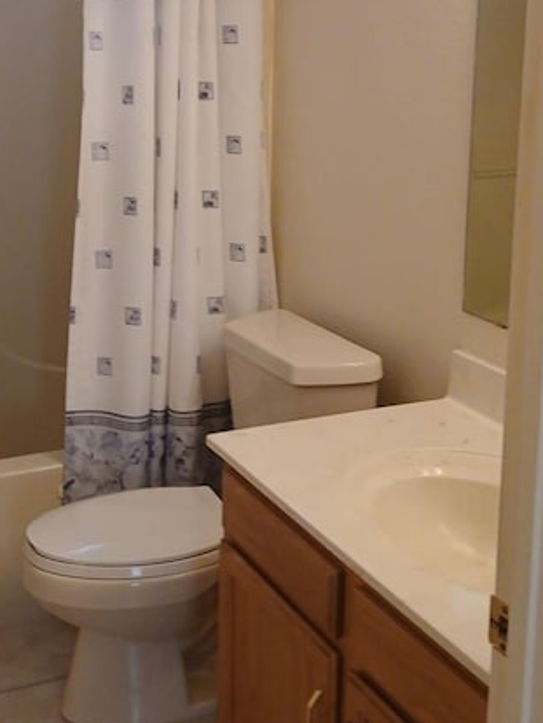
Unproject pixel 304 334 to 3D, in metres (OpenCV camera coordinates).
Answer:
(0.07, -0.06, 2.51)

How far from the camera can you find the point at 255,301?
2.77 m

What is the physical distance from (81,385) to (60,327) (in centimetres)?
87

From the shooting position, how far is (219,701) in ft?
7.10

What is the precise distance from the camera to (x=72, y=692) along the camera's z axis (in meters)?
2.53

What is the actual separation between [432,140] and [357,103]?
0.28m

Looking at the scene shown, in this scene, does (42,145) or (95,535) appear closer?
(95,535)

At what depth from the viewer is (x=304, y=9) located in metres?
2.57

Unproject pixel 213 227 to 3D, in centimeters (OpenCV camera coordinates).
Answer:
(-14, -32, 269)

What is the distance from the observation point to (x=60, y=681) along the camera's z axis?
2673mm

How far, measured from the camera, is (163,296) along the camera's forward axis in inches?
106

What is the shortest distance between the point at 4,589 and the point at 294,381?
103cm

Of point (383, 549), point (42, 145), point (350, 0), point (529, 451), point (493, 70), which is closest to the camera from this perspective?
point (529, 451)

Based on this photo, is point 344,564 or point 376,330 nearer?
point 344,564

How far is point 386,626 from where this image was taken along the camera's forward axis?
62.8 inches

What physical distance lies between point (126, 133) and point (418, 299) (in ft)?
2.59

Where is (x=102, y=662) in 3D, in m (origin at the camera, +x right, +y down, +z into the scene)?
(-0.37, 0.65, 2.51)

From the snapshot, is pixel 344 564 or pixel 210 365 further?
pixel 210 365

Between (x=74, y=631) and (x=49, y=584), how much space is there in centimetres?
57

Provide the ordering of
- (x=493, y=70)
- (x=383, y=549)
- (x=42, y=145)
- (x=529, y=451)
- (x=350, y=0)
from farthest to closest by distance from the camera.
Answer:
(x=42, y=145), (x=350, y=0), (x=493, y=70), (x=383, y=549), (x=529, y=451)

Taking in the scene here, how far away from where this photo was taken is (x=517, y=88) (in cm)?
197

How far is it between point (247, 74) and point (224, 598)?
4.02 feet

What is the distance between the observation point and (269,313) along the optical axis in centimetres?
269
